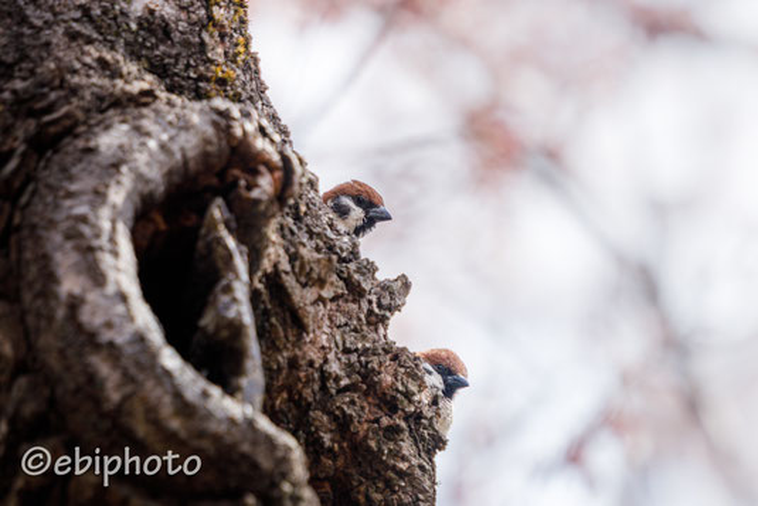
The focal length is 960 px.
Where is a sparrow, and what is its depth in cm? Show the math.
Location: (444, 381)
Endpoints: (441, 349), (447, 435)
Span in the image = sqrt((447 - 441)^2 + (435 - 349)^2) = 86 px
Physical span: about 4.2 cm
Distance from the camera = focal length * physical span / span in the image = 960 * 4.2 / 86 = 46.9 cm
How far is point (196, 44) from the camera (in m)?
0.287
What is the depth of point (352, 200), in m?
0.457
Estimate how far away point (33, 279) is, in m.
0.239
